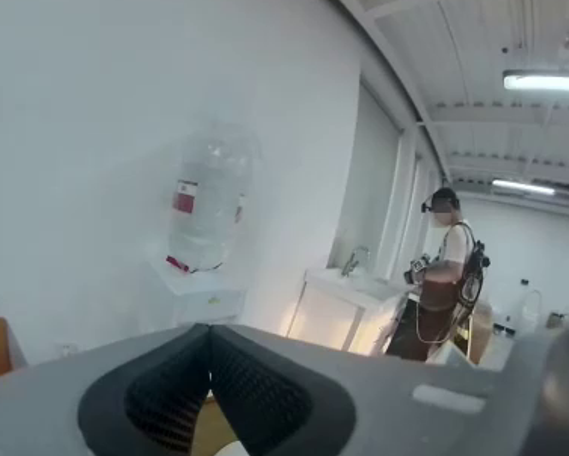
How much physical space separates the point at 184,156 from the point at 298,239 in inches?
35.55

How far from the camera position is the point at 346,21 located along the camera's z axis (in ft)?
5.082

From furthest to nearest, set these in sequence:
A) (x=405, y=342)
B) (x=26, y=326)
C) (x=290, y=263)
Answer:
(x=405, y=342) > (x=290, y=263) > (x=26, y=326)

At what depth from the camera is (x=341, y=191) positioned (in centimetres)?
172.5

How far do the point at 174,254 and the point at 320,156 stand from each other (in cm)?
111.3

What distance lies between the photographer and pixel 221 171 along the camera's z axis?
0.689 metres

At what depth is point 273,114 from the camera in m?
1.112

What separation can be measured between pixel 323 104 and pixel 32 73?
59.95 inches

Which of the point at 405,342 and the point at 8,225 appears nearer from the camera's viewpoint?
the point at 8,225

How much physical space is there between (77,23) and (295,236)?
1.472 m

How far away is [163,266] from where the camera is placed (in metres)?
0.710

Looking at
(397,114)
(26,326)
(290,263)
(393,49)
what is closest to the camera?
(26,326)

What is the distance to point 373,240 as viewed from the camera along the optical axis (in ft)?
9.318

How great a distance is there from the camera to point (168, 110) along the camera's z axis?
0.726 meters

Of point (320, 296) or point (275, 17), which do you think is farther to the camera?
point (320, 296)

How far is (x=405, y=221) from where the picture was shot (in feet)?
10.697

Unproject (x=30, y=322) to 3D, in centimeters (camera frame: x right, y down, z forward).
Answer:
(-88.9, 38.7, 46.9)

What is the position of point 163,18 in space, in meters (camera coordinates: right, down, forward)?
(-0.416, -0.854, 0.616)

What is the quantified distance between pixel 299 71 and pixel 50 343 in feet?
6.040

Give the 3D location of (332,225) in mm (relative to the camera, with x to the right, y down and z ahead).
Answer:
(350, -15, 1715)

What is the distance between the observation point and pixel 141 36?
576 mm

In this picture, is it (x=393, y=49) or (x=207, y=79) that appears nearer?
(x=207, y=79)

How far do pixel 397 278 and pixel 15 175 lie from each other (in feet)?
13.837
